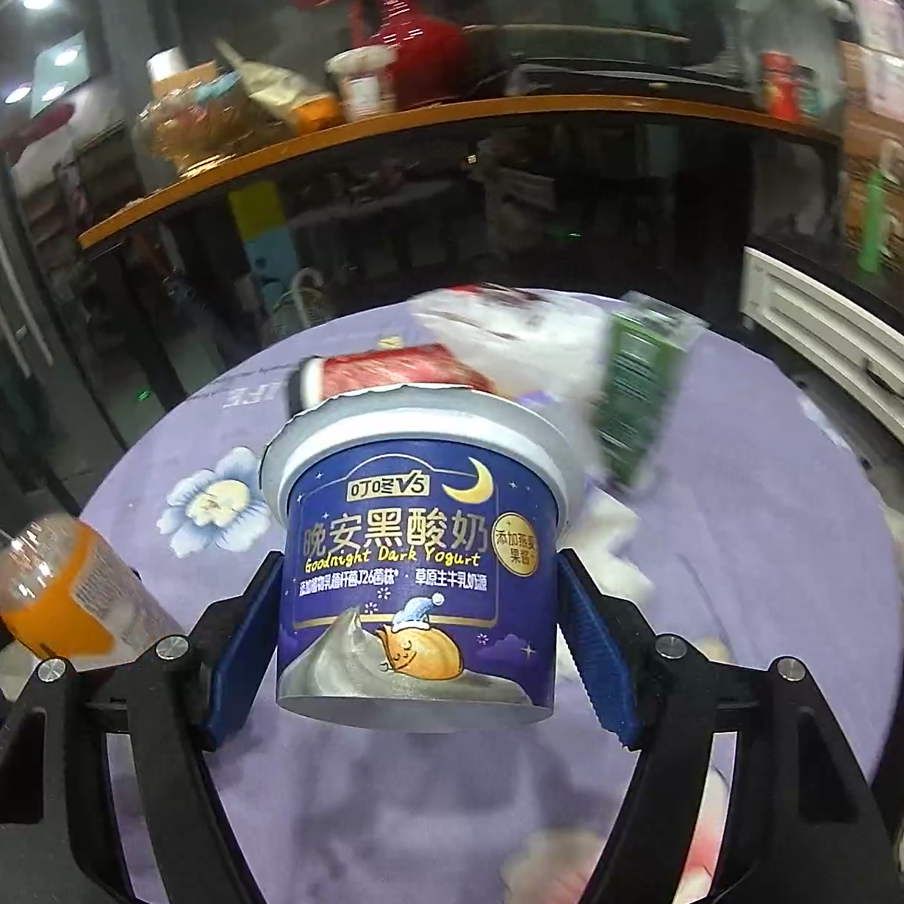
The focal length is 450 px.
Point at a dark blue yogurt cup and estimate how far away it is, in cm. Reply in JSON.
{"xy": [426, 508], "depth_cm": 9.1}
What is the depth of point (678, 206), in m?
1.227
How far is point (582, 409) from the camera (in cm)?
28.2
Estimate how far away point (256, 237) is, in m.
1.204
